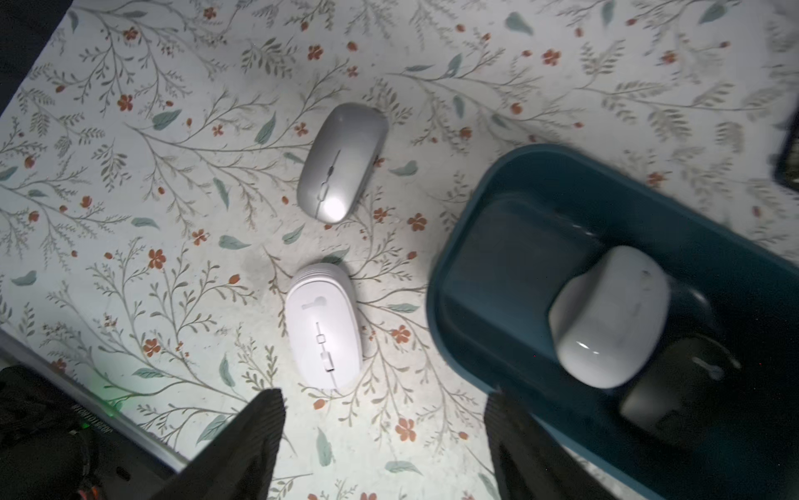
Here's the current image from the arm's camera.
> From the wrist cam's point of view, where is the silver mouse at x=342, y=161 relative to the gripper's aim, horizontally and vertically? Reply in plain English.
The alignment correction needed for the silver mouse at x=342, y=161 in the end effector's frame is 41 mm to the left and 39 mm up.
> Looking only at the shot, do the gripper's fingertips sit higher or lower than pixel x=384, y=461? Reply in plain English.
In the shot, the gripper's fingertips appear higher than pixel x=384, y=461.
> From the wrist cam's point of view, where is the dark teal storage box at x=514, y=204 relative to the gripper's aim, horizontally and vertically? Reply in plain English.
The alignment correction needed for the dark teal storage box in the end effector's frame is 114 mm to the right and 5 mm up.
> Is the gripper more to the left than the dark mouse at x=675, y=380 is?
Yes
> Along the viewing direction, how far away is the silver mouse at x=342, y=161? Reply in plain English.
The silver mouse at x=342, y=161 sits 244 mm from the camera.
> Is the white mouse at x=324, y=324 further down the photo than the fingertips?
No.
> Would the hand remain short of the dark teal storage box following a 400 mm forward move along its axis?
No
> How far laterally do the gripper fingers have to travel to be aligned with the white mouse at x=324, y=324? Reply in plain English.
Lining my fingers up with the white mouse at x=324, y=324 takes a sideways move of 51 mm to the left.
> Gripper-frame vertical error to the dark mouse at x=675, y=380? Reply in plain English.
The up/down move of the end effector in its own frame that lines it up with the dark mouse at x=675, y=380 is 86 mm down.
